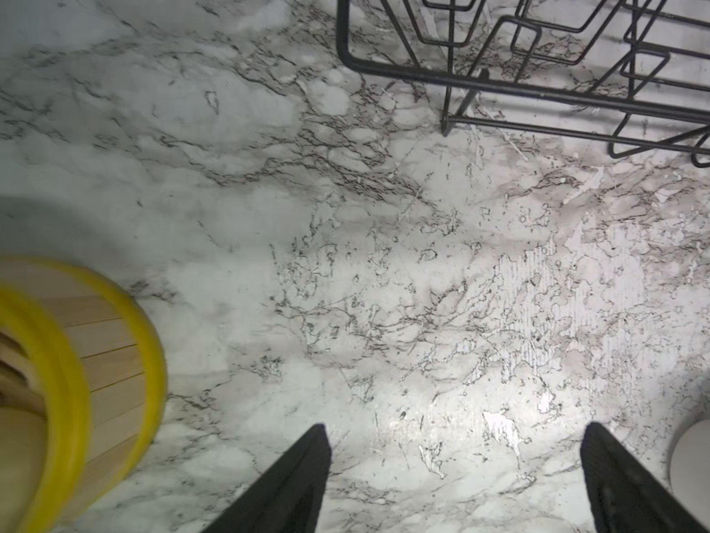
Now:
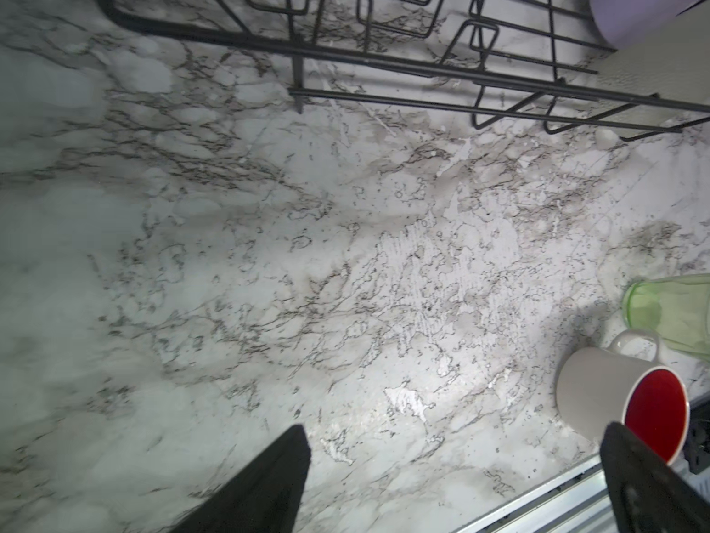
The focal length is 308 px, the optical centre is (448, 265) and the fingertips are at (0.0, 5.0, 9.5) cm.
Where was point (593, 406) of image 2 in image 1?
out of view
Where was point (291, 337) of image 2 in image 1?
[408, 342]
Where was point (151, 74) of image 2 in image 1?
[334, 99]
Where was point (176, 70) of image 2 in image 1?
[352, 96]
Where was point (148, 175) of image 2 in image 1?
[319, 183]
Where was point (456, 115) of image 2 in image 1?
[592, 143]
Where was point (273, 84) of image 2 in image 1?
[424, 109]
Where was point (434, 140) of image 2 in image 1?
[565, 166]
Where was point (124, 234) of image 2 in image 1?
[297, 231]
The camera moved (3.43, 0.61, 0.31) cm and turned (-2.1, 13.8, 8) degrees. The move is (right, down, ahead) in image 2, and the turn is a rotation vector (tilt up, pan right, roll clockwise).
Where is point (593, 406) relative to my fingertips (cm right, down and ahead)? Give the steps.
Match in image 1: out of view, so can't triangulate
Estimated depth ~ 26.7 cm
Right of the camera ~ 12.5 cm
Down from the camera ~ 11.4 cm
From the fingertips = (right, down, depth) - fingertips = (12.5, 11.4, 26.7) - (0.0, 5.0, 9.5) = (12.5, 6.4, 17.2) cm
Between the fingers? no
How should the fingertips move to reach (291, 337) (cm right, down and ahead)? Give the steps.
Match in image 1: (408, 342)
Lens distortion: small
Corrected for the turn = (408, 342) rotated by (2.1, -13.8, -8) degrees = (341, 345)
Parallax in x = 341 - 291 = 50 px
Pixels from centre = 341 - 448 = -107 px
Depth = (focal length * move right - pixels from centre * move ahead) / parallax = (308 * 3.43 - (-107) * 0.31) / 50 = (1056.44 - (-33.17)) / 50 = 1089.61 / 50 = 21.8 cm
Right of the camera ~ -11.1 cm
Down from the camera ~ 4.8 cm
From the fingertips = (right, down, depth) - fingertips = (-11.1, 4.8, 21.8) - (0.0, 5.0, 9.5) = (-11.1, -0.2, 12.3) cm
Between the fingers? no
